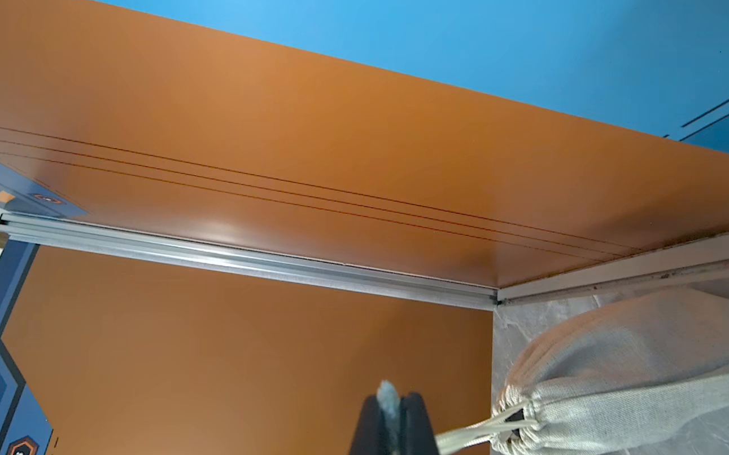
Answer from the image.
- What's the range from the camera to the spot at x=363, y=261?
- 0.723 m.
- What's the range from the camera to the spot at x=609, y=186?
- 0.297 m.
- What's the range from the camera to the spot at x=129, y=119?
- 0.323 m.
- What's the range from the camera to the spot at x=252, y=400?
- 0.750 m.
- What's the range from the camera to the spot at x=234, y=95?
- 0.263 m.
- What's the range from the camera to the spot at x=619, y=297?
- 0.438 m.
